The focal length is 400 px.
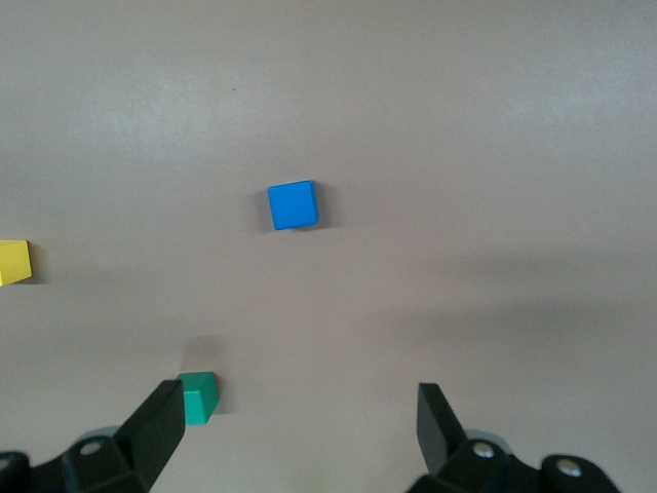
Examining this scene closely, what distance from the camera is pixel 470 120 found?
1.535 ft

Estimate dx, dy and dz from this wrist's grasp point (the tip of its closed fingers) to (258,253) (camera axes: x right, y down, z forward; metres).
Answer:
(-0.083, -0.053, 0.348)

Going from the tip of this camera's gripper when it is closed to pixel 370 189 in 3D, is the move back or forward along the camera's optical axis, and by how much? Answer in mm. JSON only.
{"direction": "forward", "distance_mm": 325}

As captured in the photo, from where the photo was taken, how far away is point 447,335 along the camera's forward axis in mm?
522

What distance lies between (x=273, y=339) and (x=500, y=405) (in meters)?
0.322

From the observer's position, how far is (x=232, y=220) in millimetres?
504

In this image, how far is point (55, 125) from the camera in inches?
19.28

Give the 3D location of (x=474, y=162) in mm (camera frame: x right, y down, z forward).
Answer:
(173, -103, 477)

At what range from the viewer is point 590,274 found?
49.8 cm

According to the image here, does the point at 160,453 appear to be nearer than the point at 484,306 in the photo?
Yes

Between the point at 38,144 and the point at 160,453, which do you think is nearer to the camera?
the point at 160,453

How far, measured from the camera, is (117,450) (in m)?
0.110

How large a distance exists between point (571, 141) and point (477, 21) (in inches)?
7.00

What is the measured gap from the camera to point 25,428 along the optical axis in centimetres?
58.0

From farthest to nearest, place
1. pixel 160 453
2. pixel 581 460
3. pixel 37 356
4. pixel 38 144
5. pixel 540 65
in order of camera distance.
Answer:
pixel 37 356, pixel 38 144, pixel 540 65, pixel 160 453, pixel 581 460

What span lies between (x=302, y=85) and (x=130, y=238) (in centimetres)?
29.3

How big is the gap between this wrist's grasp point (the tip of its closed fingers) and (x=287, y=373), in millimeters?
399

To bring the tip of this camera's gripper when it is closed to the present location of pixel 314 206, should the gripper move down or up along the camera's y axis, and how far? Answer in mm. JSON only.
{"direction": "up", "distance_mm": 106}

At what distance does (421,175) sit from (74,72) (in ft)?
1.438

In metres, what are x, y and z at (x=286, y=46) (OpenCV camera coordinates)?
(-0.052, -0.235, 0.460)

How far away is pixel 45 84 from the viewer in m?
0.480

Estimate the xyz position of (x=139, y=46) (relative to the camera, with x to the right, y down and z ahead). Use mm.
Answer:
(-228, -239, 467)

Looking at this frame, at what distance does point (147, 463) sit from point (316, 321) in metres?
0.409

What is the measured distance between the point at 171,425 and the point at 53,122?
502 mm

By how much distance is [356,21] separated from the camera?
1.482 ft

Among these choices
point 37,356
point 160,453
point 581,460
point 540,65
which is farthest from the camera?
point 37,356
